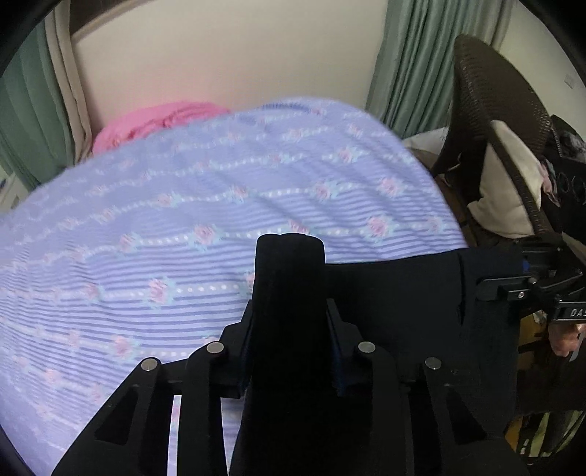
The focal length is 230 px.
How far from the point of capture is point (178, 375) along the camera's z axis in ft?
0.20

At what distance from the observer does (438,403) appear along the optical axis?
0.04 metres

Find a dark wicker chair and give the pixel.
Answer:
(494, 121)

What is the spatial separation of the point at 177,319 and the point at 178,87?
108.0 centimetres

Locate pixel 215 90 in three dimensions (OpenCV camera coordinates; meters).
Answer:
(-0.341, -0.728, 0.821)

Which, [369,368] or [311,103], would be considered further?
[311,103]

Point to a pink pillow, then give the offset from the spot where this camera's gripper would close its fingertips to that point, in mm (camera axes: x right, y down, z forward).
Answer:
(158, 121), offset (-599, -612, 653)

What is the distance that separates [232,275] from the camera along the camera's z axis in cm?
18.1

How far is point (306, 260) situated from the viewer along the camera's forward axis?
123 mm

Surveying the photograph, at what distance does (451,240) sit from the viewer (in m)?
0.22

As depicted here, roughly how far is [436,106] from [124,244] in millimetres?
1452

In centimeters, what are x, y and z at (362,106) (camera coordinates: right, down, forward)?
(39.6, -77.2, 101.2)

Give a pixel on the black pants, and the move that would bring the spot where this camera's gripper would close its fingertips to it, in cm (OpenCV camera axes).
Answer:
[396, 293], offset (9.5, 0.6, 5.1)

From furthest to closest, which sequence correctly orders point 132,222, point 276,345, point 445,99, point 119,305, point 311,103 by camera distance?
point 445,99
point 311,103
point 132,222
point 119,305
point 276,345

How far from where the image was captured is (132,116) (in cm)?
76.9

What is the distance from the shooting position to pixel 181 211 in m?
0.21

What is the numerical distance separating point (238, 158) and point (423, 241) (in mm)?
241

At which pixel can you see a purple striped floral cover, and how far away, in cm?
(205, 205), 22.1 cm

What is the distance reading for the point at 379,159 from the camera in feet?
0.85

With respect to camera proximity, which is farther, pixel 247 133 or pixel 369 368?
pixel 247 133

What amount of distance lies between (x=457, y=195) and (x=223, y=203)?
54.5cm
